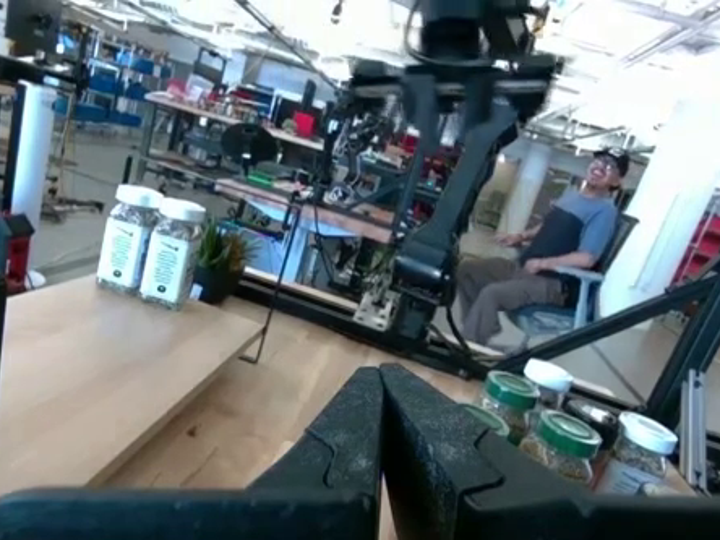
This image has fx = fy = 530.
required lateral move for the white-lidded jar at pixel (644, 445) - Right
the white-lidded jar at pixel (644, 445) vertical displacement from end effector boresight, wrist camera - 19.8 centimeters down
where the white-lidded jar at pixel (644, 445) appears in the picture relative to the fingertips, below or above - Below
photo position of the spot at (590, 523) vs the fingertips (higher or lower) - Lower
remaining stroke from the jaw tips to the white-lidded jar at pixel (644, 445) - 25.4 centimeters
